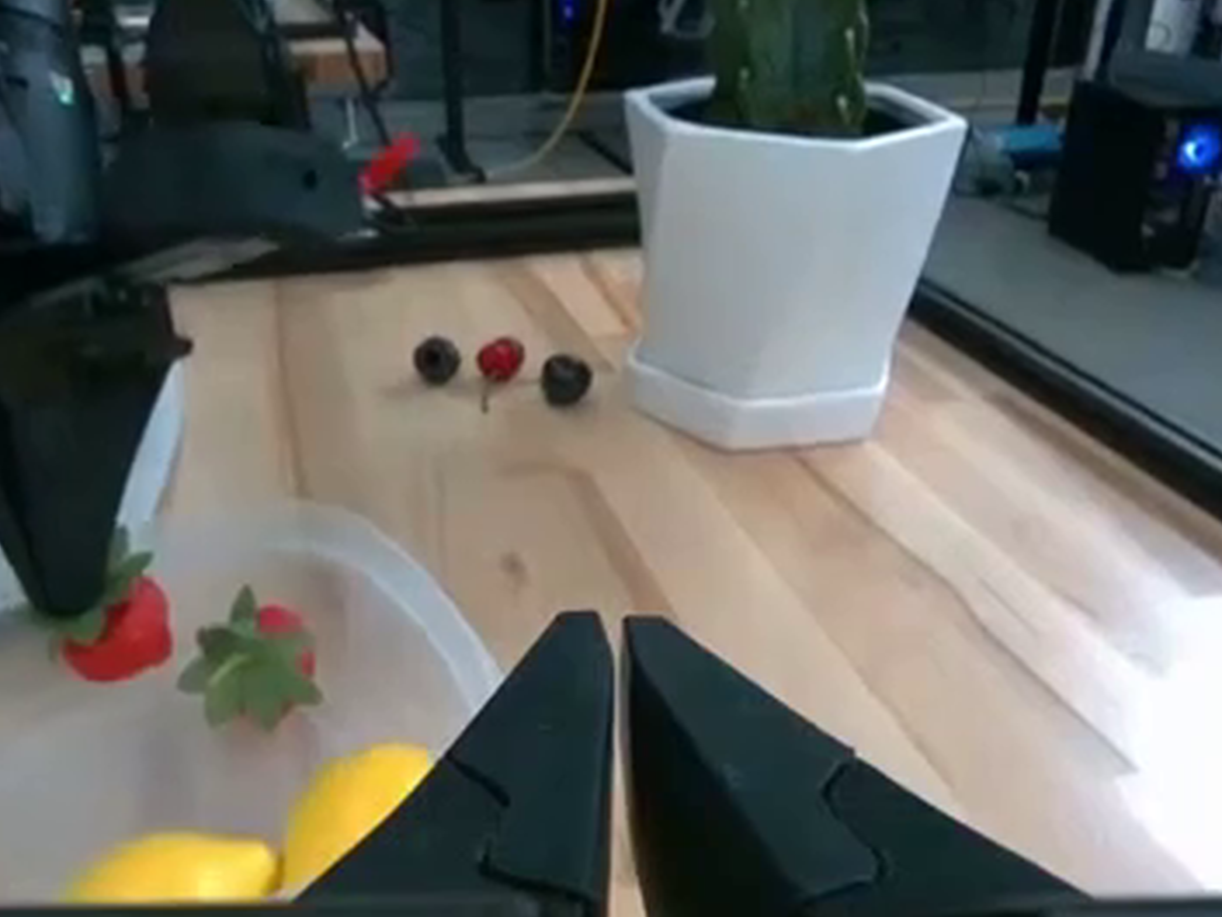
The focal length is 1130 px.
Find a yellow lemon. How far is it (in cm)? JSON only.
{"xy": [366, 783], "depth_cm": 24.1}
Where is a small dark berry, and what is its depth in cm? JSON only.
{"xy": [564, 380], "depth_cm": 51.3}
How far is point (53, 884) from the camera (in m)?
0.276
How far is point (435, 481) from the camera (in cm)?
45.8
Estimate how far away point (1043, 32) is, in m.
3.690
